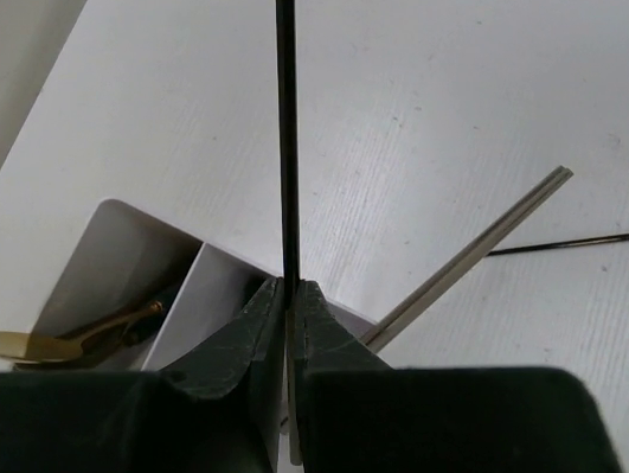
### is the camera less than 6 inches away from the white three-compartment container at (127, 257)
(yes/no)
No

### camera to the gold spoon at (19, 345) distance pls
7.1 inches

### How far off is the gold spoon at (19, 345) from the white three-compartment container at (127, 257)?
2.8 inches

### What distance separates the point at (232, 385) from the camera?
2.6 inches

